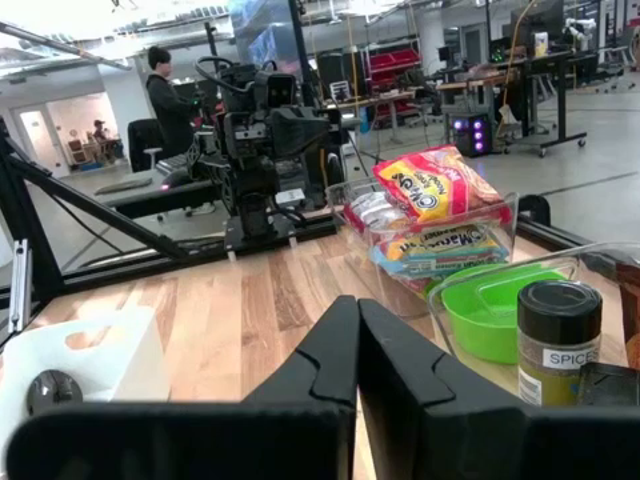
How far from the camera would you say the surface at (515, 38) is?
A: 4 feet
B: 2 feet
C: 14 feet
D: 8 feet
-> C
Give the depth of the surface at (374, 56) relative to the camera.
A: 46 feet
B: 27 feet
C: 16 feet
D: 78 feet
-> C
So which is further, the surface at (203, 19) or the surface at (372, 316)?
A: the surface at (203, 19)
B: the surface at (372, 316)
-> A
How far away does the surface at (611, 170) sit from the point where this was shot?
A: 17 feet
B: 8 feet
C: 12 feet
-> C
Along the viewing direction, how far away is the surface at (422, 58)?
A: 16 feet
B: 35 feet
-> A
Any idea how far the surface at (131, 199) is from the surface at (515, 38)?
A: 8 feet
B: 14 feet
-> B
Checking: how far is the surface at (203, 19) from the surface at (422, 58)?
A: 2 feet
B: 5 feet
C: 8 feet
D: 3 feet
-> C
Give the depth of the surface at (131, 199) relative to the camera.
A: 7 feet
B: 4 feet
-> B
